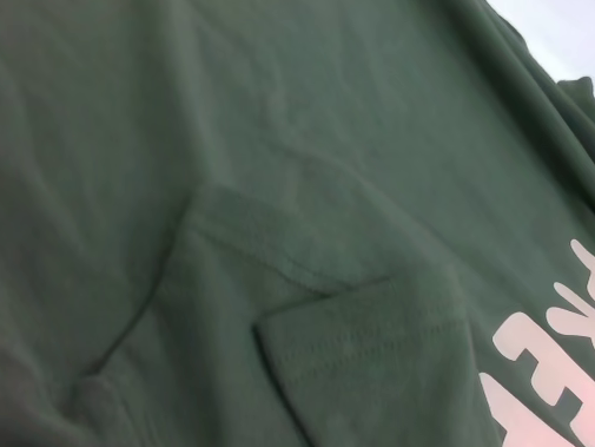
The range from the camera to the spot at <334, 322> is 224 mm.
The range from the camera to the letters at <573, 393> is 265 mm.
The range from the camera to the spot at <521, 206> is 330 mm.
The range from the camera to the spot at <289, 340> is 212 mm.
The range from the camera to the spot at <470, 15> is 397 mm.
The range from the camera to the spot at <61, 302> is 194 mm.
